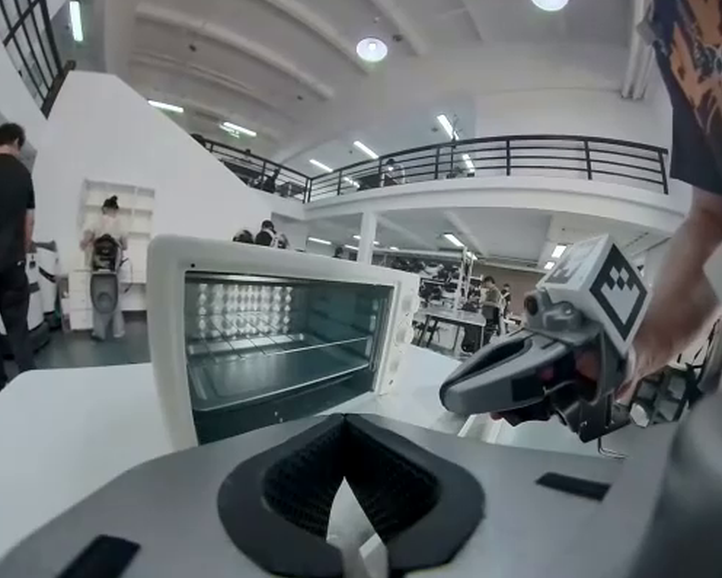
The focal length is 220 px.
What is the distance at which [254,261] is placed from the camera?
0.636 ft

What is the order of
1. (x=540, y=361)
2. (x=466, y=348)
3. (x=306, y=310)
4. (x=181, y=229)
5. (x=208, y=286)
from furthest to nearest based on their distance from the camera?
(x=466, y=348), (x=181, y=229), (x=306, y=310), (x=208, y=286), (x=540, y=361)

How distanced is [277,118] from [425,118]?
3.771 m

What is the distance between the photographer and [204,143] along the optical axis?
375.0 centimetres

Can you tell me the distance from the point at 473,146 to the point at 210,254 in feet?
15.384

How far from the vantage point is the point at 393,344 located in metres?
0.419

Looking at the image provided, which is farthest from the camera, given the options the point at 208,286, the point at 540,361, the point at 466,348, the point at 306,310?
the point at 466,348

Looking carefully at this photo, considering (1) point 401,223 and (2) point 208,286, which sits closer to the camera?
(2) point 208,286

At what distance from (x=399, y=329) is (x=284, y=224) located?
237.45 inches

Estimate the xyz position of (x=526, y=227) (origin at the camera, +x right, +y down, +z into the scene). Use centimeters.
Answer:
(311.1, -118.1, 362.7)

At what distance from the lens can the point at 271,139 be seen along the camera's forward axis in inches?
203.43

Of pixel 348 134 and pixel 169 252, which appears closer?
pixel 169 252

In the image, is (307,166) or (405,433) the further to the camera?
(307,166)

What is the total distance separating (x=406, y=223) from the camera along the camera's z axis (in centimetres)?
511.1

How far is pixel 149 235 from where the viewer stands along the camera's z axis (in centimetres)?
228.4

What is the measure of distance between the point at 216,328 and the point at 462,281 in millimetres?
3878

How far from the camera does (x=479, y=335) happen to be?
212.7 centimetres

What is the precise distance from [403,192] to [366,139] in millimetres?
2052

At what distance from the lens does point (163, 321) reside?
0.137 meters

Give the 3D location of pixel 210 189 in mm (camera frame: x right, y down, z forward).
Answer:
(-2407, -1669, 2965)

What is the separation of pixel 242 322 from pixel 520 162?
4.406 m

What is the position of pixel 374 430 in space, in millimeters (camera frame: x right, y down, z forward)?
(7, 63, 87)

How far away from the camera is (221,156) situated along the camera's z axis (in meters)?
4.218
